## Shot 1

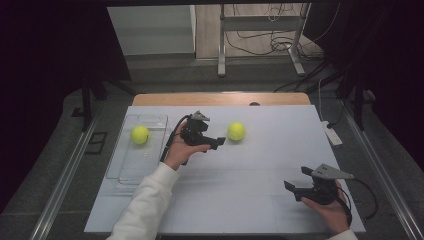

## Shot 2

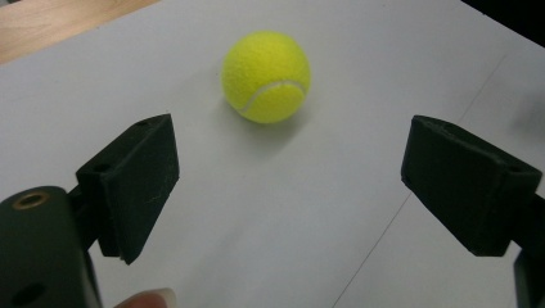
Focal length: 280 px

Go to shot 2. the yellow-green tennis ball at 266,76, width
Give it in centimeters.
Somewhere near 6.2 centimeters.

